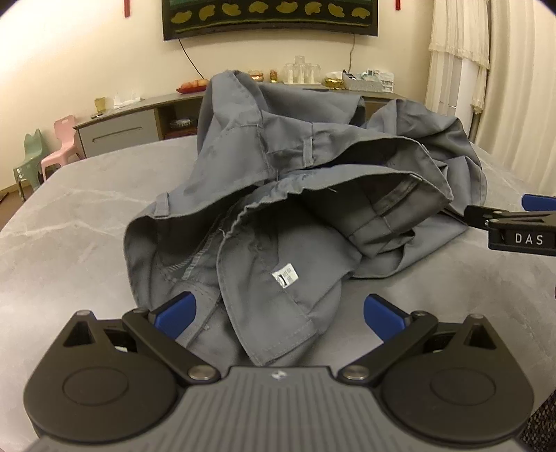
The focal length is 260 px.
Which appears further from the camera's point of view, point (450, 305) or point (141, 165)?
point (141, 165)

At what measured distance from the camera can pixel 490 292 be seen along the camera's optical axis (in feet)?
0.677

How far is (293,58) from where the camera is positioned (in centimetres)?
149.1

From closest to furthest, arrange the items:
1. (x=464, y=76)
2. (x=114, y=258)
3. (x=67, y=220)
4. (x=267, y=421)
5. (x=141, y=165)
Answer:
(x=267, y=421) → (x=114, y=258) → (x=67, y=220) → (x=141, y=165) → (x=464, y=76)

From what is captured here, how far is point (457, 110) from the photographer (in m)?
1.401

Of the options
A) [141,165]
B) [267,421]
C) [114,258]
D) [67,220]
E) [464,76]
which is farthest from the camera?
[464,76]

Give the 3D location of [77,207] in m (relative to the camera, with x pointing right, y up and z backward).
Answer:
(-0.378, 0.049, -0.367)

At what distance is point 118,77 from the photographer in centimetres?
143.4

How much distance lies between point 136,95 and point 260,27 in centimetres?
106.9

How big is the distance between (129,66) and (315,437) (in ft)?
7.273

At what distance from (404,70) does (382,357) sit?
2.126m

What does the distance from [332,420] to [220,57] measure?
1.953 meters

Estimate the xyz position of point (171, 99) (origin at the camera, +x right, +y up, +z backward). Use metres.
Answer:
(-0.705, 0.862, -1.385)

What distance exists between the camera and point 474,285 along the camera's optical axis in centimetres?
21.7

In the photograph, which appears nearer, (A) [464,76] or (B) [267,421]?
(B) [267,421]

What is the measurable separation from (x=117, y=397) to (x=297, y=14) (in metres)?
1.855

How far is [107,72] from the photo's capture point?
1386 mm

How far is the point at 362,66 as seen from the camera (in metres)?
1.512

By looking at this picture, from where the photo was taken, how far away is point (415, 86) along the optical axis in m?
1.576

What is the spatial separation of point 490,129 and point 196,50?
7.232 feet

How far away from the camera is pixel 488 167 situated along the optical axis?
53.1 centimetres

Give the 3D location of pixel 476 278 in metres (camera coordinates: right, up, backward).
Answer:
(0.218, -0.050, -0.224)
